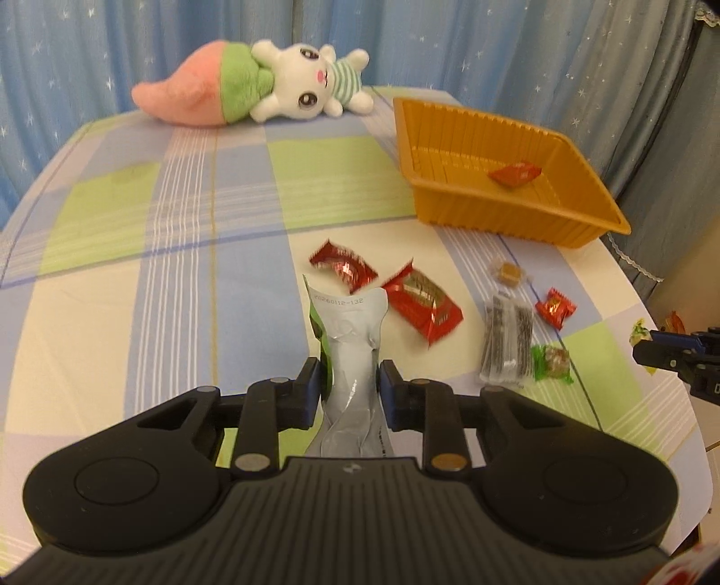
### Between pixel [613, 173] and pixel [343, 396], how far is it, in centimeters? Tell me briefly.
Roughly 138.0 centimetres.

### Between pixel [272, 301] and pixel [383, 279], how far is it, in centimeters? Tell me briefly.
Roughly 9.7 centimetres.

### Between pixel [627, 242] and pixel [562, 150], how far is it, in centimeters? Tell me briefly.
Roughly 93.3 centimetres.

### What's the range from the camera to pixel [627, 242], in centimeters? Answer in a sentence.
It's 95.7 centimetres away.

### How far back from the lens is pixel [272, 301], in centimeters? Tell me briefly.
Roughly 26.9 centimetres.

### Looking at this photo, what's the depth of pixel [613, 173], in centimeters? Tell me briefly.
About 94.4 centimetres from the camera.

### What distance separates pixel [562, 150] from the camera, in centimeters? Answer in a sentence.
It's about 39.6 centimetres away.

